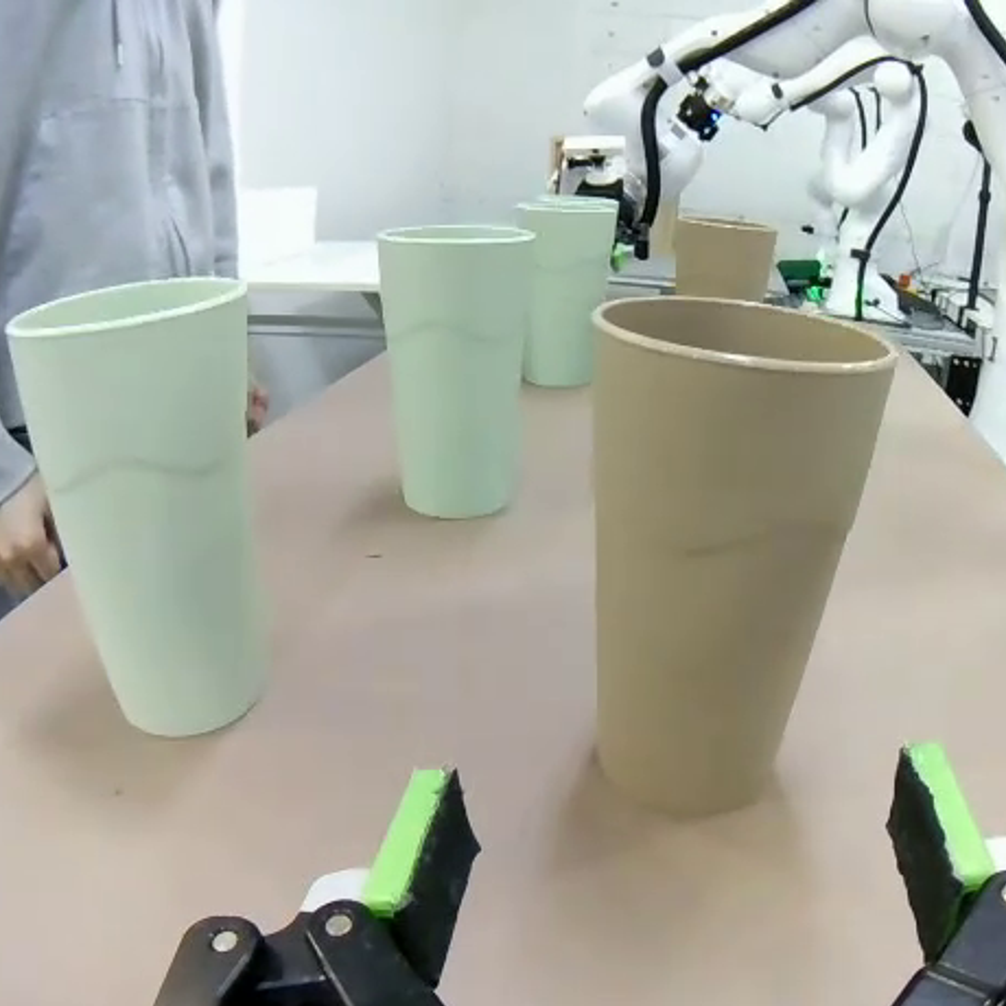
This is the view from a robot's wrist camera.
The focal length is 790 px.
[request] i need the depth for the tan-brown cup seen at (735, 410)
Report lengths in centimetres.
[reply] About 18.6 centimetres
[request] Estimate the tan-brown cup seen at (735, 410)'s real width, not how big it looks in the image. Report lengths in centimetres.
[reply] About 7.0 centimetres
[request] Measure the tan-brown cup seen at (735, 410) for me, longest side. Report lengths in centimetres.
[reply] About 17.1 centimetres
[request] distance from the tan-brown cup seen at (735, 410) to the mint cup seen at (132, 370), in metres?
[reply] About 0.173 metres
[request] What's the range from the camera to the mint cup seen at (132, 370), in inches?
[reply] About 8.0 inches
